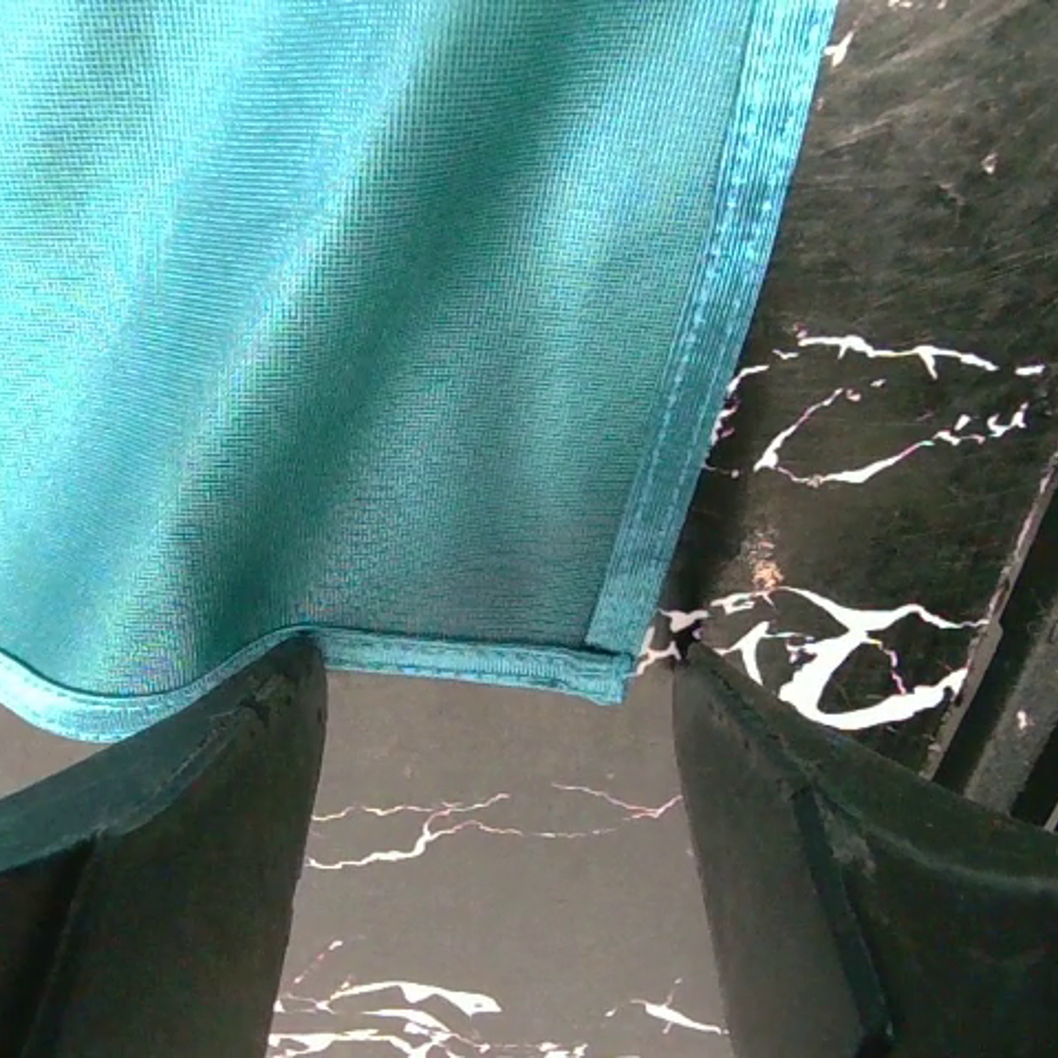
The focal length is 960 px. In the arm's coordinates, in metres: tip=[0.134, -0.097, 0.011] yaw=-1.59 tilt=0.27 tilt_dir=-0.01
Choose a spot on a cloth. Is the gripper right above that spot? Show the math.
Cloth: at (166, 329)
Going straight down, the gripper lands at: (494, 651)
Gap right in the picture ≈ -0.040 m
Gap up in the picture ≈ 0.053 m
Picture right, in the arm's axes = (cos(yaw), sin(yaw)) = (cos(-1.59), sin(-1.59)) = (-0.019, -1.000)
Picture up, in the arm's axes = (-sin(yaw), cos(yaw)) = (1.000, -0.019)
Move = gap right × picture right + gap up × picture up = -0.040 × (-0.019, -1.000) + 0.053 × (1.000, -0.019) = (0.054, 0.039) m
New position = tip + move = (0.134, -0.097) + (0.054, 0.039) = (0.188, -0.058) m
Distance to move = √(0.054² + 0.039²) = 0.067 m
Lined up (within 0.02 m)? 0.067 ≥ 0.02, so no
